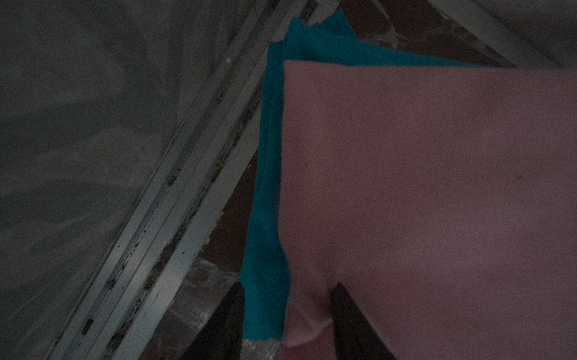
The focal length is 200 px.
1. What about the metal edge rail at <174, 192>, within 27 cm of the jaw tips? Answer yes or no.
Yes.
